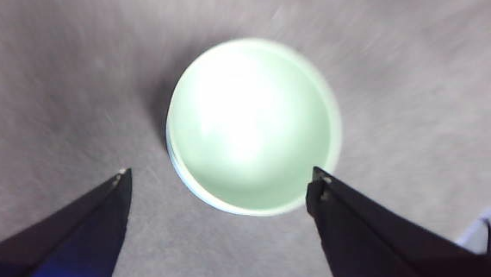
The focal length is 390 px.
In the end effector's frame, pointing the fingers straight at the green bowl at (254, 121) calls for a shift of 32 mm to the right and 79 mm down.
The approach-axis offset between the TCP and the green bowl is 236 mm.
